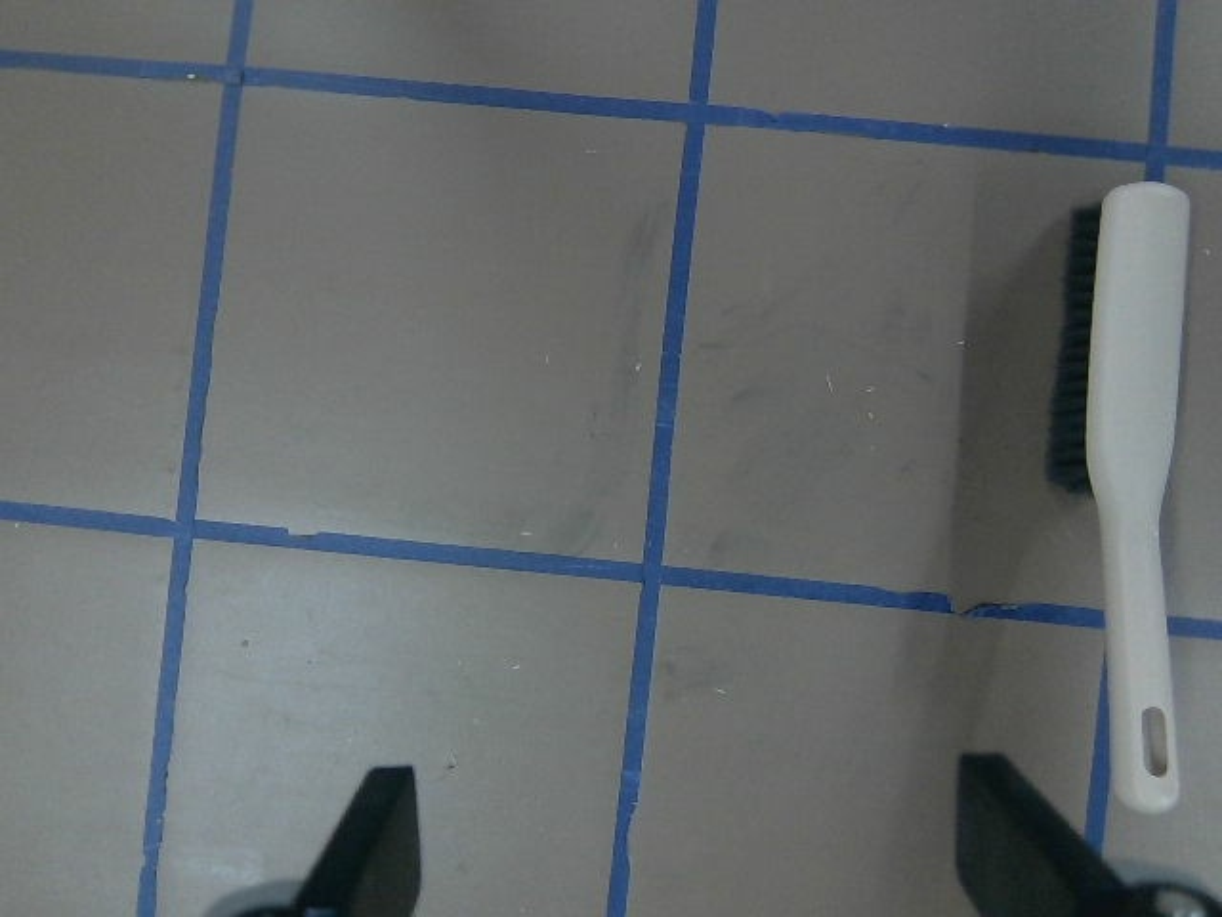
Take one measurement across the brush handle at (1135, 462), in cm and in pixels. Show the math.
Physical size: about 27.1 cm
Edge pixels: (1129, 805), (1140, 184)
Size in the image = sqrt((1140 - 1129)^2 + (805 - 184)^2) = 621 px
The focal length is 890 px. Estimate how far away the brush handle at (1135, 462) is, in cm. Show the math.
Depth = focal length * physical size / size in the image = 890 * 27.1 / 621 = 38.8 cm
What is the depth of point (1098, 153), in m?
0.450
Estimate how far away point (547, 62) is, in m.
0.457
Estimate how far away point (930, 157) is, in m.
0.452
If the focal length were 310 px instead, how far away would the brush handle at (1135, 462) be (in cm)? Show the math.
Depth = focal length * physical size / size in the image = 310 * 27.1 / 621 = 13.5 cm
